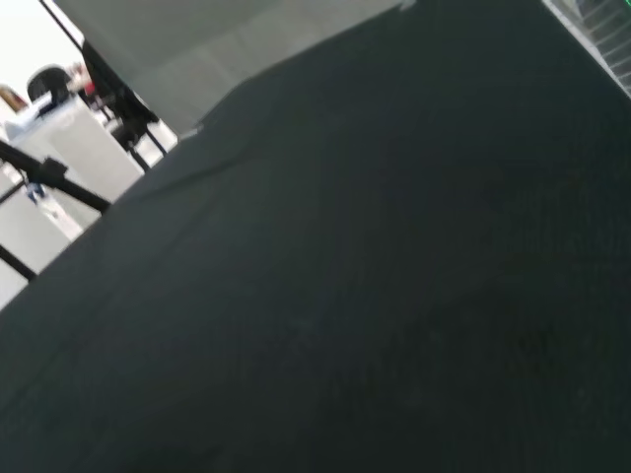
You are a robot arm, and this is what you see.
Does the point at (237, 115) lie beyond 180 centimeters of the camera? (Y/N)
N
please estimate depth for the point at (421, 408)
22.3 centimeters.
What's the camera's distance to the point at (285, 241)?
Estimated at 39.9 centimeters.
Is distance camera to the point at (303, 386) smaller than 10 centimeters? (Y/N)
N
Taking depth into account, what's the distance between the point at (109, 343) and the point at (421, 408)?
Approximately 27.3 centimeters.
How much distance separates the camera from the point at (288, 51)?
192.8 centimeters or so.
